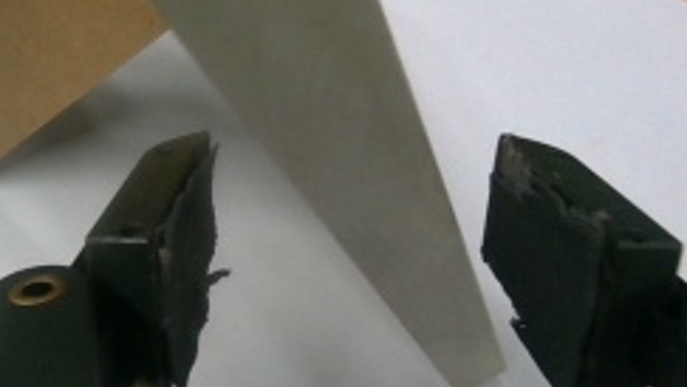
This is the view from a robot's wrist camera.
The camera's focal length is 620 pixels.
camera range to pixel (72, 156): 246 mm
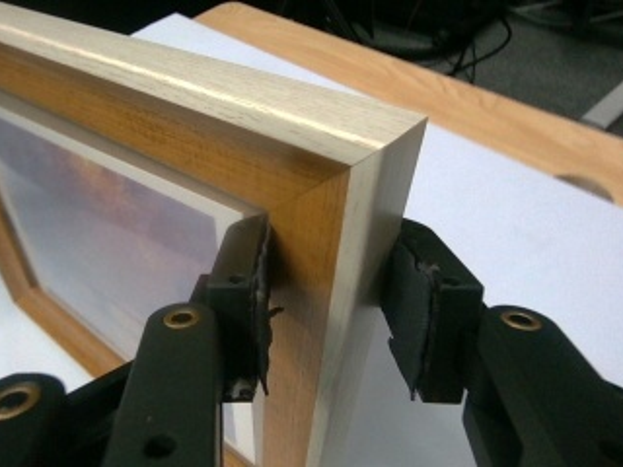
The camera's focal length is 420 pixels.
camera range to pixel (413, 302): 84 mm
